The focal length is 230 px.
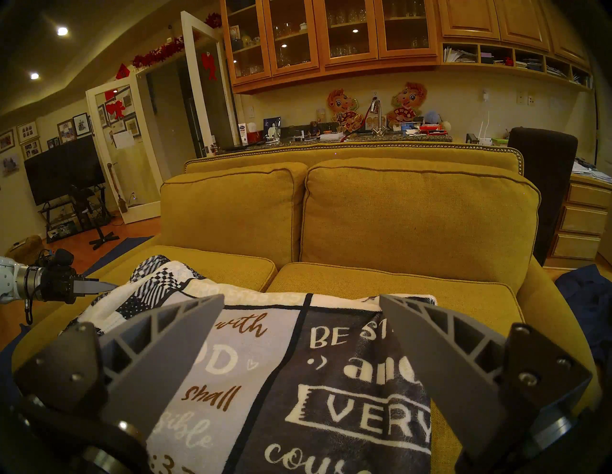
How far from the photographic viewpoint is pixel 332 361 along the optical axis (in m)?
0.272

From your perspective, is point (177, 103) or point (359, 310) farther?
point (177, 103)

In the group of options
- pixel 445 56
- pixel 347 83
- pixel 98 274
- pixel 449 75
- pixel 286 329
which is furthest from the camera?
pixel 347 83

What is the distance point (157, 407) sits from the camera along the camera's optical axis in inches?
2.45

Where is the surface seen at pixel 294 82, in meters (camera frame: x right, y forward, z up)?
(-0.061, 1.863, 1.289)

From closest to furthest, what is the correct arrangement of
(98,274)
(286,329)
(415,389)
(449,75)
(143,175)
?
(415,389) → (286,329) → (98,274) → (449,75) → (143,175)

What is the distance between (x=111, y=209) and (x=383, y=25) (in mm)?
4525

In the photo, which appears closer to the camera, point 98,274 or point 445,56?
point 98,274

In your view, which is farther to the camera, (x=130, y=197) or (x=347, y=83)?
(x=130, y=197)

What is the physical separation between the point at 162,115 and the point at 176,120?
0.748 ft

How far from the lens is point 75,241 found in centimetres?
298.8

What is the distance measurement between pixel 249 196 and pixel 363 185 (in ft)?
1.157

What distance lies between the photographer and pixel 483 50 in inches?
48.05

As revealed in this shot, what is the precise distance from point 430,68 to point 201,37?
192.0 centimetres

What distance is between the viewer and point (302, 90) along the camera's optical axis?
205.7cm

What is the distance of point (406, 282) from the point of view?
52.2 centimetres

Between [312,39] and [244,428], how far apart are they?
2.156 meters

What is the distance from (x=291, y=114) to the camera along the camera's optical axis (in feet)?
7.191

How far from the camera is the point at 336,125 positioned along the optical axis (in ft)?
6.761

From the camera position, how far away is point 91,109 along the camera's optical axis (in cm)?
261.7

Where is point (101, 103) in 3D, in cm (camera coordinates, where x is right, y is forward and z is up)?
(-287.6, 271.2, 188.3)

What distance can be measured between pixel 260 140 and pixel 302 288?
1.992 metres

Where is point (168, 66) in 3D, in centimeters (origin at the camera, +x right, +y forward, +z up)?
(-182.7, 275.7, 230.1)
